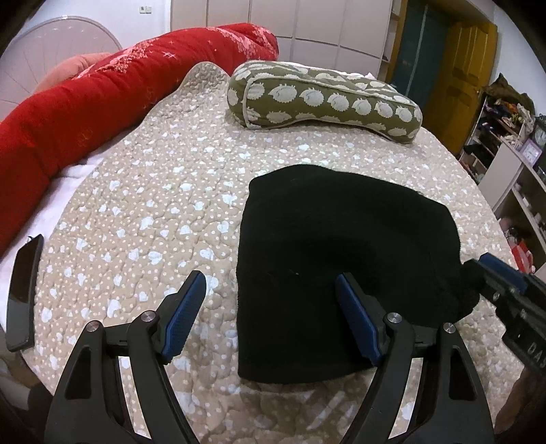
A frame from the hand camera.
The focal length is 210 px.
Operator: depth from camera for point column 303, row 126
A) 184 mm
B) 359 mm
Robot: B
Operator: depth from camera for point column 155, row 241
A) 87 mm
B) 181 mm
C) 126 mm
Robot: B
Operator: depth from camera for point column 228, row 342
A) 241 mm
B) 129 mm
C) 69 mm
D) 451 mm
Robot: B
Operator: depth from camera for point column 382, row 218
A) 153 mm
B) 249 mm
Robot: A
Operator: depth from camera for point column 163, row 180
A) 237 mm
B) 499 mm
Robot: A
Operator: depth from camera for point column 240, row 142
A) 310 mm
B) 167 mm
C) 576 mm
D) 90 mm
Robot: A
